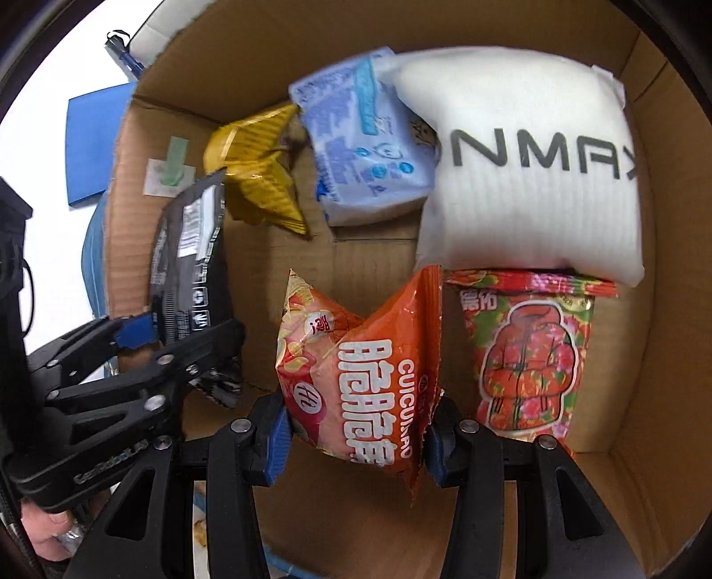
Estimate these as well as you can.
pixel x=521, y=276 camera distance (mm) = 99
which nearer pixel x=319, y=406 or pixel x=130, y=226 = pixel x=319, y=406
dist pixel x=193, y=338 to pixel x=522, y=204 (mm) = 154
